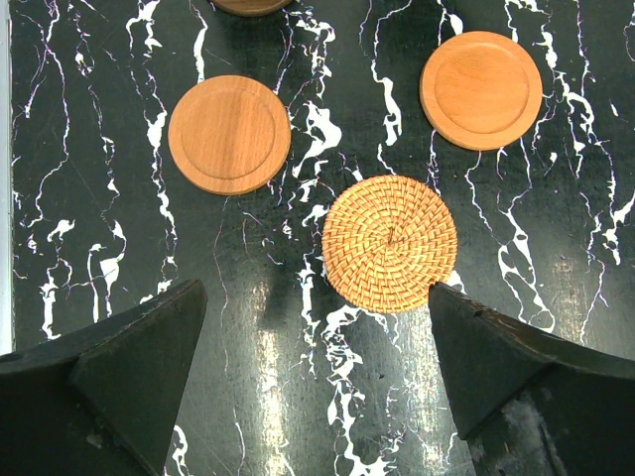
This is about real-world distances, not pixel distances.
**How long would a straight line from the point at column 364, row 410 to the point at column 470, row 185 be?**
18.1 cm.

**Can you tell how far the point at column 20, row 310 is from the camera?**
28.2 cm.

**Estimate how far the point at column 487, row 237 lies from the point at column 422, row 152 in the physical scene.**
7.9 cm.

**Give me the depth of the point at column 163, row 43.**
29.6 cm.

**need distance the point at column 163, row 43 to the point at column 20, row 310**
22.8 cm.

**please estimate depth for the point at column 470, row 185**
28.6 cm.

